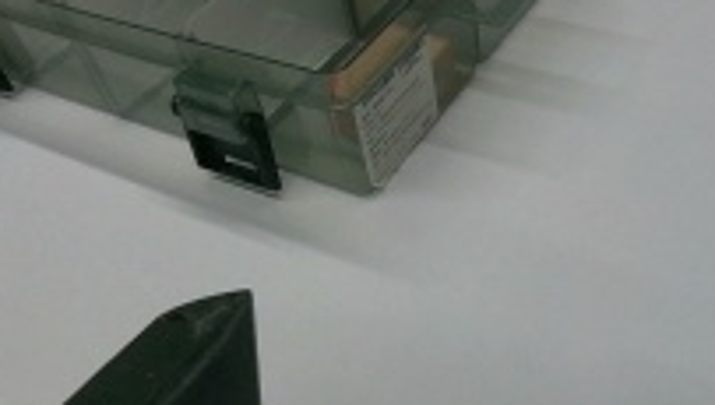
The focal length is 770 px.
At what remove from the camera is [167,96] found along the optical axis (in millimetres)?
230

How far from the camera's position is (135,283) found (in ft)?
0.67

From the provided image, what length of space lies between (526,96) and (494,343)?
90 mm

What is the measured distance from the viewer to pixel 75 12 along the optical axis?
0.22 m

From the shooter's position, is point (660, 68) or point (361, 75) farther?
point (660, 68)

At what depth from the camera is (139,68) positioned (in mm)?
227

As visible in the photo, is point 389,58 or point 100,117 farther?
point 100,117

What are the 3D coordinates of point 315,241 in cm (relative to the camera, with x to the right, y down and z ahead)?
(-1.0, 1.0, 20.3)

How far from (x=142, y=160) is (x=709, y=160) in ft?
0.53

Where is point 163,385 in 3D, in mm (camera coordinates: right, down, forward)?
(-18, 17, 73)

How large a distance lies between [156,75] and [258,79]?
1.68 inches

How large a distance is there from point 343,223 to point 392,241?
0.01 m

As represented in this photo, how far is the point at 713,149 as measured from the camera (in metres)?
0.20

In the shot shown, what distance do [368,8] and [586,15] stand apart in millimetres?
72

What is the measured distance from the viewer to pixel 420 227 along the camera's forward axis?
0.651ft

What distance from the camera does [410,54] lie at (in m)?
0.20

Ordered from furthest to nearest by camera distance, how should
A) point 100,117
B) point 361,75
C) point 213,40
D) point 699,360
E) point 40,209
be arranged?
1. point 100,117
2. point 40,209
3. point 213,40
4. point 361,75
5. point 699,360

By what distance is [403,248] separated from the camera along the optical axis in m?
0.19

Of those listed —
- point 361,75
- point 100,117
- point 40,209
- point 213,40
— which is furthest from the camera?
point 100,117

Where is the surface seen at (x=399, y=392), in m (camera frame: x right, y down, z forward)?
(0.009, 0.041, 0.164)

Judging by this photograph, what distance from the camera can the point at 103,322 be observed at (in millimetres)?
197

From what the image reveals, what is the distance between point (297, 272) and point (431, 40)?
7.0cm
